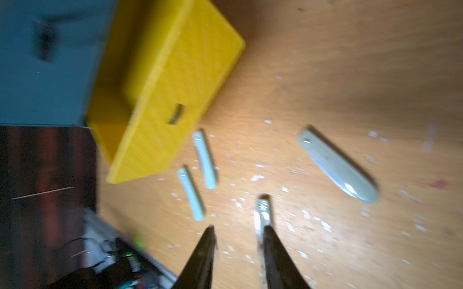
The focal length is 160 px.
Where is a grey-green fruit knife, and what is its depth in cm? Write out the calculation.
Pixel: (338, 167)
Edge pixels: (329, 177), (345, 159)
Size in pixels = √((345 - 329)² + (177 - 159)²) = 24 px
Physical size ≈ 2.6 cm
Depth = focal length · physical size / size in pixels = 160 · 2.6 / 24 = 17.3 cm
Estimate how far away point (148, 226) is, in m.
0.393
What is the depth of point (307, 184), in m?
0.208
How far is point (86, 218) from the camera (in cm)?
57.7
